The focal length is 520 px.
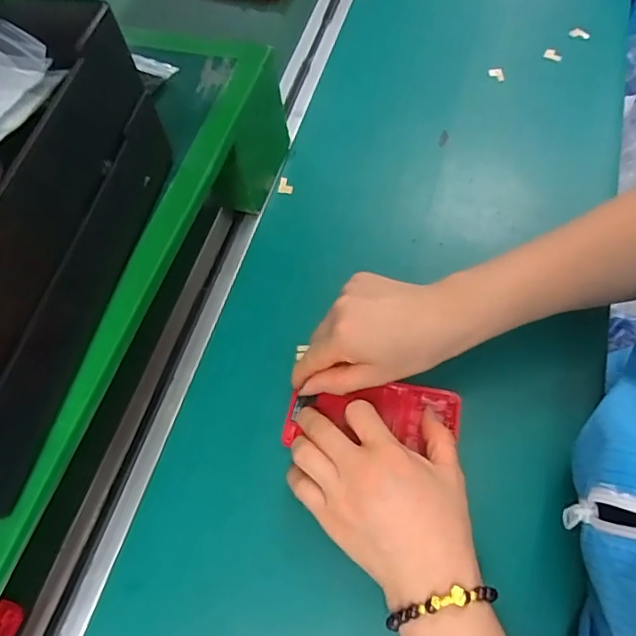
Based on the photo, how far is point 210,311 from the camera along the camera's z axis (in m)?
0.439

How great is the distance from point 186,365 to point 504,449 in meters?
0.251

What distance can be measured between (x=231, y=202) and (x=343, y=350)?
0.199m

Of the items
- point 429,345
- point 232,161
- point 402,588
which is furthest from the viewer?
point 232,161

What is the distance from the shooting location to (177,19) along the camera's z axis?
865mm

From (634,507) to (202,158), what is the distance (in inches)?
12.89

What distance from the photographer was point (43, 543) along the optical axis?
1.175 ft

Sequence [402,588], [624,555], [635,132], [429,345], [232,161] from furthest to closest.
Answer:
[635,132] → [232,161] → [429,345] → [402,588] → [624,555]

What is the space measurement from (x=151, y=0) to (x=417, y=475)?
869mm

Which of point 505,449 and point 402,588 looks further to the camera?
point 505,449

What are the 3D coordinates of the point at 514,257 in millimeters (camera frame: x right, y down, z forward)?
(133, -41, 352)

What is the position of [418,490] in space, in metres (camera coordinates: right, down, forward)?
(0.061, 0.104, 0.311)

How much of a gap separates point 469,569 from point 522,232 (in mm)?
822

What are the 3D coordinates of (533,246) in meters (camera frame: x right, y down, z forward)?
(0.144, -0.048, 0.349)

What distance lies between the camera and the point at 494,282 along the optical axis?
34.8 centimetres

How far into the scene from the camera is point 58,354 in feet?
1.255

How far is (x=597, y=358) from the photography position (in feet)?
1.214

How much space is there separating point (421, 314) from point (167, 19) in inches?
30.67

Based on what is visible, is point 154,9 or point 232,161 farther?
point 154,9

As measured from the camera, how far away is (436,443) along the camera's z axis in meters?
0.343

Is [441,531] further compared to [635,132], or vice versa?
[635,132]

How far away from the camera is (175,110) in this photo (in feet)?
1.334

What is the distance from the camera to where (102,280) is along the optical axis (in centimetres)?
39.4
